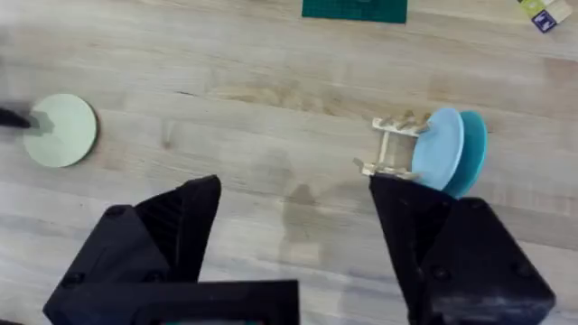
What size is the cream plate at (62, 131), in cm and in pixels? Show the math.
Physical size ≈ 11.6 cm
Edges: (60, 94), (60, 167)
Size in pixels = 167 − 94 = 73 px
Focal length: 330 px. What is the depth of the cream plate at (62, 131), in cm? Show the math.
Distance = focal length × physical size ÷ size in pixels = 330 × 11.6 ÷ 73 = 52.4 cm
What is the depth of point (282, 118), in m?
0.499
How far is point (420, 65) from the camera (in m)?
0.497
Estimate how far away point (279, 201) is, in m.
0.483
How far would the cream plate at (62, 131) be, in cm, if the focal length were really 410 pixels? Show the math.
Distance = focal length × physical size ÷ size in pixels = 410 × 11.6 ÷ 73 = 65.2 cm
